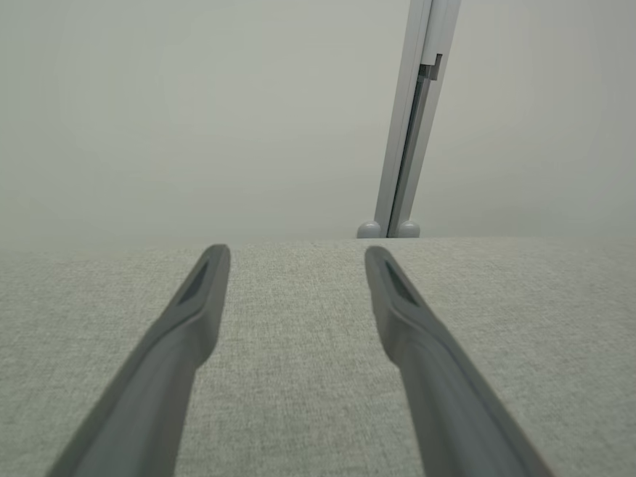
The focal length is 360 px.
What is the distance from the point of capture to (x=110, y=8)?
0.411 metres

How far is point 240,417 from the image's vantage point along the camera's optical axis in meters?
0.140

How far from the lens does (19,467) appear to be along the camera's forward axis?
11.6 centimetres

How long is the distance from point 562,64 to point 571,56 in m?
0.016

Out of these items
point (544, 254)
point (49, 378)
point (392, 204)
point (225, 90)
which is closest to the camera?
point (49, 378)

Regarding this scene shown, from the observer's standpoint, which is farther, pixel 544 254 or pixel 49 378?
pixel 544 254

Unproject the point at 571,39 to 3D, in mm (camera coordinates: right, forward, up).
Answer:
(372, 511, 293)

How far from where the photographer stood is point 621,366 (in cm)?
17.5

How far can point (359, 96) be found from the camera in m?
0.509

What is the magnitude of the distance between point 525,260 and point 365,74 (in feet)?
1.125

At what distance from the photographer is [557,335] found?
0.638 ft

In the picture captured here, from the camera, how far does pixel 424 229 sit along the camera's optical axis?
0.644 metres

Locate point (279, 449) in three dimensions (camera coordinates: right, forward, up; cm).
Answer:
(-1.4, 12.9, -7.7)

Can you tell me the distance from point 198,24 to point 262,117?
138 millimetres

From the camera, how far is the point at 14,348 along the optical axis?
0.164m

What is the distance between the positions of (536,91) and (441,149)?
165mm

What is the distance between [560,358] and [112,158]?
553mm

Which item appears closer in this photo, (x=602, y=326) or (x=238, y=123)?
(x=602, y=326)

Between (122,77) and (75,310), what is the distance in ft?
1.245

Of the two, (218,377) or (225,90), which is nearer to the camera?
(218,377)

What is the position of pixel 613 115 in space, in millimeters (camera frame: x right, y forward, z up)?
(492, 583, 205)

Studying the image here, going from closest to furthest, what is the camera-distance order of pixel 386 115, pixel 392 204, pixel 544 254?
pixel 544 254
pixel 386 115
pixel 392 204

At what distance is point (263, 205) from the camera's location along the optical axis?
22.37 inches
